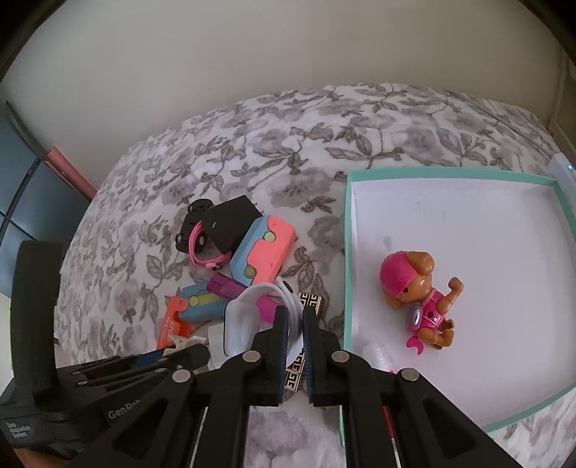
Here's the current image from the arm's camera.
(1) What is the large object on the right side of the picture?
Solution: A white tray with a teal rim
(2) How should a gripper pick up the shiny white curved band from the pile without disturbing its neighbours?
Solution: Grip it gently and lift straight up
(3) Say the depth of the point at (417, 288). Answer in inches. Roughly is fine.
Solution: 5 inches
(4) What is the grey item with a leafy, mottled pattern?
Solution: It is a patterned cloth covering the surface under the objects.
